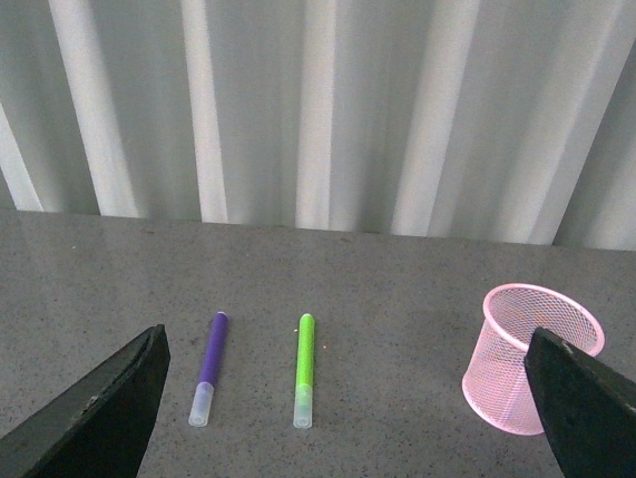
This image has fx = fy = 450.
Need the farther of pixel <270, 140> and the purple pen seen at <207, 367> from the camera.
pixel <270, 140>
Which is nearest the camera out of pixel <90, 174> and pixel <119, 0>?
pixel <119, 0>
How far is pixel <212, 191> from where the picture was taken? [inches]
25.3 inches
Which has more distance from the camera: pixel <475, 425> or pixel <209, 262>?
pixel <209, 262>
